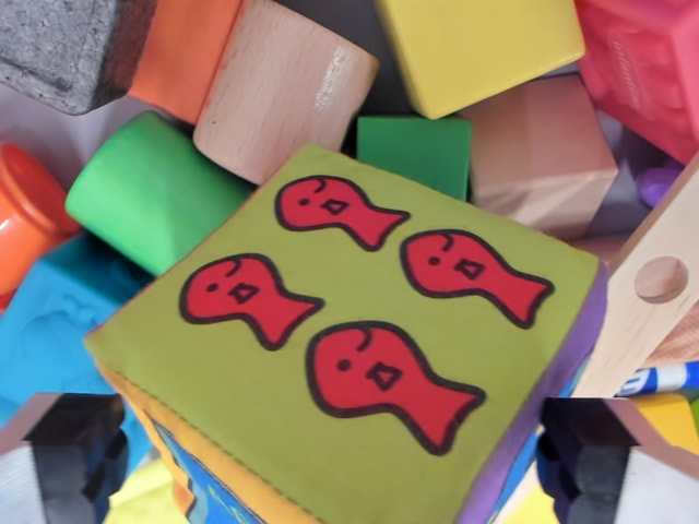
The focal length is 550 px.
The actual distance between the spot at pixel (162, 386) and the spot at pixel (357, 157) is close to 9.2 centimetres.
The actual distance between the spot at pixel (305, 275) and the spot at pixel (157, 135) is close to 8.2 centimetres.
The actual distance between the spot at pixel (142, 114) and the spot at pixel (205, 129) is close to 2.1 centimetres.
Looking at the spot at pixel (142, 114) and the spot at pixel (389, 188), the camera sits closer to the spot at pixel (389, 188).
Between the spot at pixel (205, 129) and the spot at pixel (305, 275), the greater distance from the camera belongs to the spot at pixel (205, 129).
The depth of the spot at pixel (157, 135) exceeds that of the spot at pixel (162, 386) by 6.5 centimetres.
